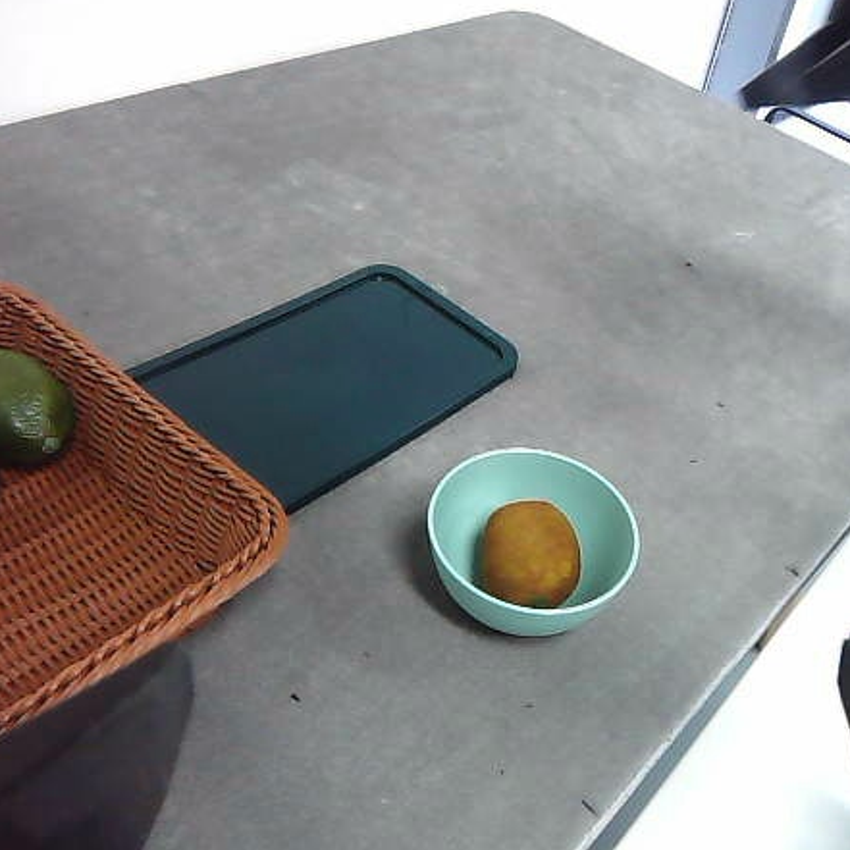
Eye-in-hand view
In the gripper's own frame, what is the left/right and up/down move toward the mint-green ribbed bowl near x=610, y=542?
Right: 0.052m; down: 0.161m
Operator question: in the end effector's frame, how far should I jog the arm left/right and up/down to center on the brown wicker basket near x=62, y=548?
Left: 0.252m; down: 0.148m
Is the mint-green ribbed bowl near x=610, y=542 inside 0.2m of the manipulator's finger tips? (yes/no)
No
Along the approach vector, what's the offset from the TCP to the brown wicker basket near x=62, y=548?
Approx. 0.329m
